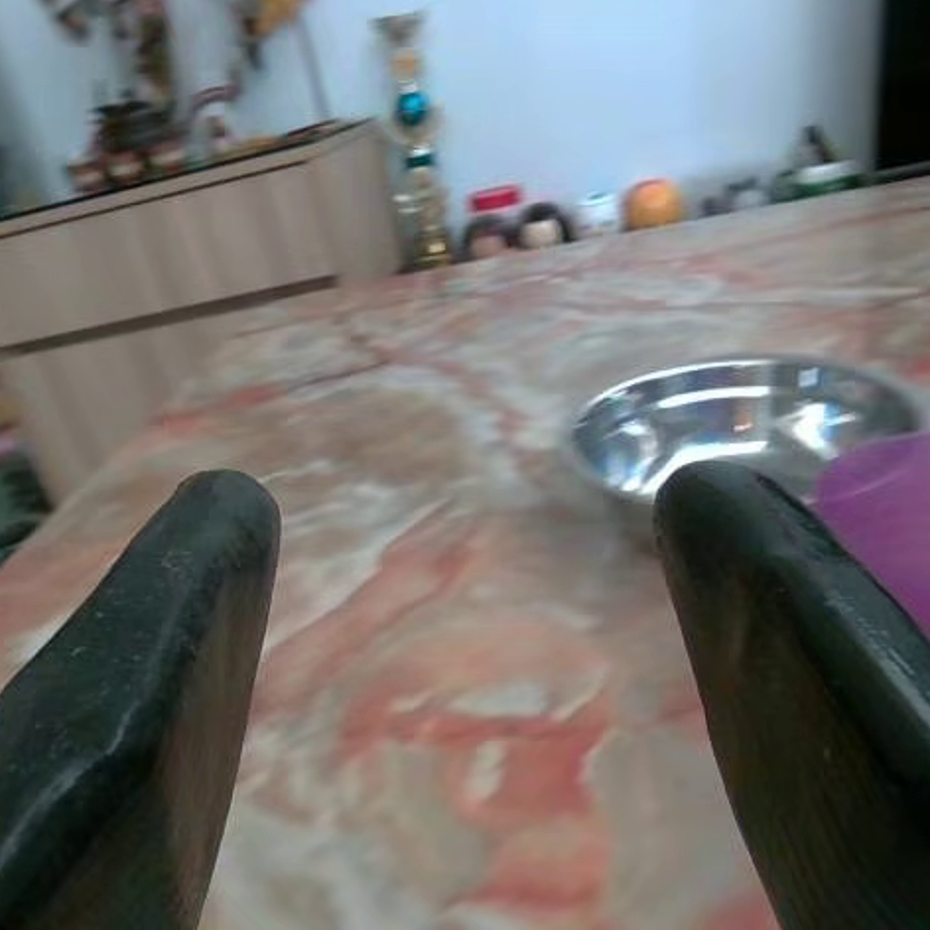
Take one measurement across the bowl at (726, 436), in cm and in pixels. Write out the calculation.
Physical size ≈ 14.0 cm
Opposite edges: (578, 471), (914, 392)
Apparent size = √((914 − 578)² + (471 − 392)²) = 345 px
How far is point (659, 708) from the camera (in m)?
0.264
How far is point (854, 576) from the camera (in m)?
0.071
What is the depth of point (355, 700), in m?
0.298
